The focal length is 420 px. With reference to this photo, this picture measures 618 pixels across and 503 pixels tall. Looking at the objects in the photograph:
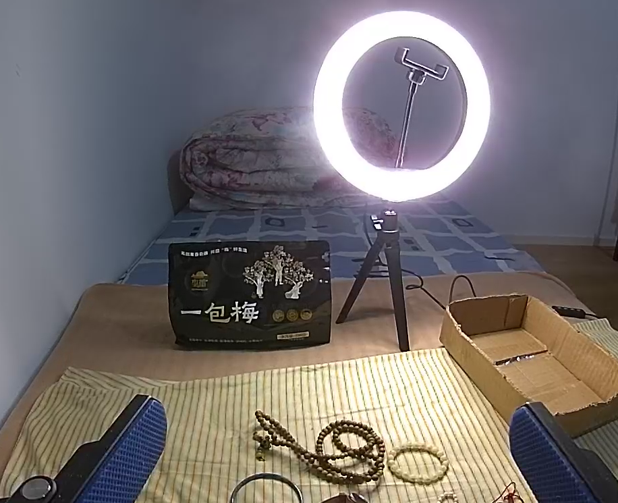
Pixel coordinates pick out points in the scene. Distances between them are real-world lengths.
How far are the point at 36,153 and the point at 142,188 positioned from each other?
0.519 m

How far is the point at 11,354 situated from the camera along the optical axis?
1.501 feet

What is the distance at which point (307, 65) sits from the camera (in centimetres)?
165.0

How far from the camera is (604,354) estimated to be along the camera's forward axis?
1.446ft

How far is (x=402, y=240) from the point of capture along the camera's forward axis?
107.5cm

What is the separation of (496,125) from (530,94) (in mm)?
259

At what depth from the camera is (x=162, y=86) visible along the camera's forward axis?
3.894ft

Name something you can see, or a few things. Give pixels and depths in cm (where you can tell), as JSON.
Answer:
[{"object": "black snack bag", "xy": [251, 297], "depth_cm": 58.1}, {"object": "long wooden bead strand", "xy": [326, 449]}, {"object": "pale bead bracelet", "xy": [418, 462]}, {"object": "tripod", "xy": [392, 265], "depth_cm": 59.1}, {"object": "folded quilt", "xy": [258, 155], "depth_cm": 130.3}]

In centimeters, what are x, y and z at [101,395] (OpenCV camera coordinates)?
(-27.0, 17.9, 46.4)

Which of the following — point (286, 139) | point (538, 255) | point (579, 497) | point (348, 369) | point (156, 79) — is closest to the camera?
point (579, 497)

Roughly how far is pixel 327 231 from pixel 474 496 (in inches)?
34.00

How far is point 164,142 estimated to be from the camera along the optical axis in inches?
48.94

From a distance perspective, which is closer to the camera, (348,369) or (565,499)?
(565,499)

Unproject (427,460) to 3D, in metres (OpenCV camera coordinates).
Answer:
(0.122, 0.217, 0.382)

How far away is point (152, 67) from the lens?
3.523ft

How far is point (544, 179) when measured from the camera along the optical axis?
1.887 meters

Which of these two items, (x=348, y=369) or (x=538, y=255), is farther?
(x=538, y=255)

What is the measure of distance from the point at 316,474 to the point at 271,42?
5.478 ft
